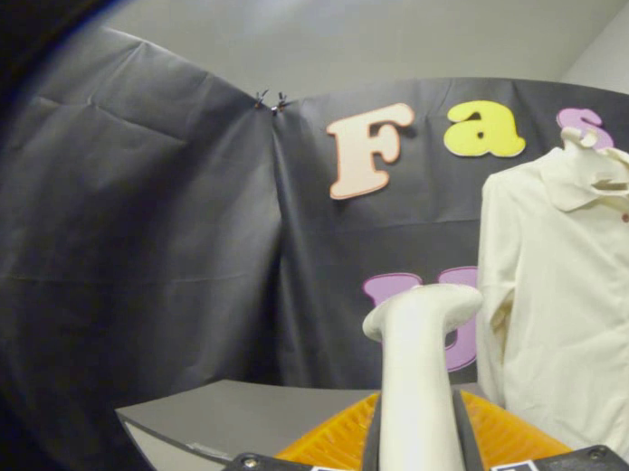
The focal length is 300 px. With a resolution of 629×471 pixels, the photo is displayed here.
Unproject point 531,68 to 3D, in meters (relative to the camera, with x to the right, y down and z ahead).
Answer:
(1.620, -1.805, 1.675)

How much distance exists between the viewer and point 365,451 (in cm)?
7.7

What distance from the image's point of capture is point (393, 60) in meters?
1.938

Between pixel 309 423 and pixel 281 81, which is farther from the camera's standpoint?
pixel 281 81

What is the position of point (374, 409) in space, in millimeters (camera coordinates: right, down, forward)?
(21, 89, 111)

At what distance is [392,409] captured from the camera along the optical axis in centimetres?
9.6

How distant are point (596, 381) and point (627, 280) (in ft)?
0.549

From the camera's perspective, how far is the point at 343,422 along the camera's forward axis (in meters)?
0.101

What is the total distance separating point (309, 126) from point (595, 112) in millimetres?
1007

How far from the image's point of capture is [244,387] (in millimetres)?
519

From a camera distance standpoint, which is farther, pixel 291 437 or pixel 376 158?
pixel 376 158

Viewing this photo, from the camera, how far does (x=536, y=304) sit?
26.8cm

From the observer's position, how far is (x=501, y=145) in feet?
2.261

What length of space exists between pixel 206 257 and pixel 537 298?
65.2 centimetres

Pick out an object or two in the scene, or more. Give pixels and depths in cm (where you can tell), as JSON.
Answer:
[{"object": "shirt", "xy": [597, 303], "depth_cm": 23.1}, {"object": "hanger", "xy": [585, 142]}, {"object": "black cloth wall", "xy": [137, 230]}, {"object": "steamer", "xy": [417, 401], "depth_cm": 9.5}, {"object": "grey table", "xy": [236, 415], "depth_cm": 35.6}]

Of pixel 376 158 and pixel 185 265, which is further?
pixel 376 158

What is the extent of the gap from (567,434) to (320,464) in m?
0.359

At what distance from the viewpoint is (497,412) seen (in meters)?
0.086
